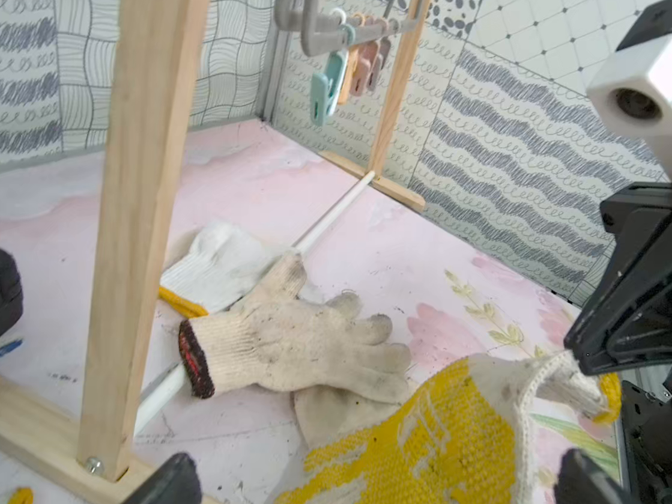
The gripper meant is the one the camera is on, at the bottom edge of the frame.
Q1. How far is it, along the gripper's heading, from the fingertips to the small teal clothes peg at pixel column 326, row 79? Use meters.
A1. 0.26 meters

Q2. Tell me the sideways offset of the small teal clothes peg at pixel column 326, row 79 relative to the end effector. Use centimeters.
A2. 4 centimeters to the left

